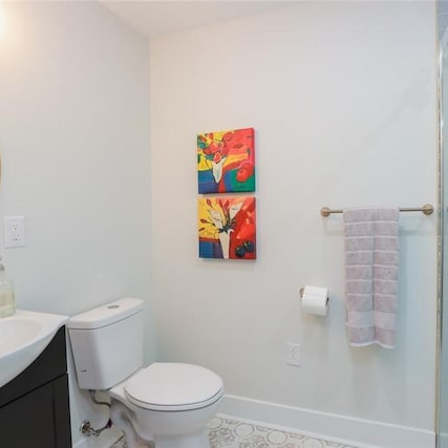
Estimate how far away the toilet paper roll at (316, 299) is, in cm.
157.5
